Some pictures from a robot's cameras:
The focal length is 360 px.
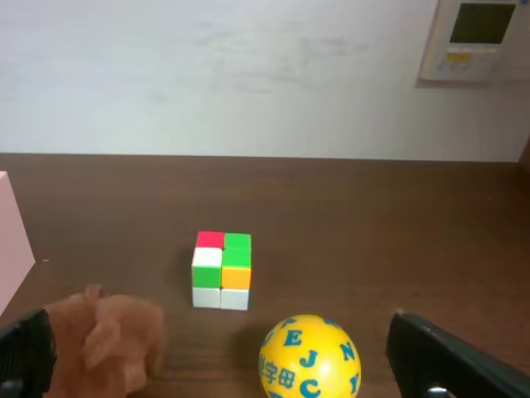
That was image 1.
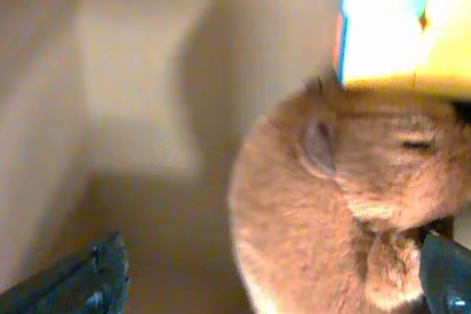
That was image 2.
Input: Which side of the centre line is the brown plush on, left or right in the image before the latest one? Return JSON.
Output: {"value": "left"}
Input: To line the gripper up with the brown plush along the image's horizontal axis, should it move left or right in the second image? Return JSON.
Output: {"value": "right"}
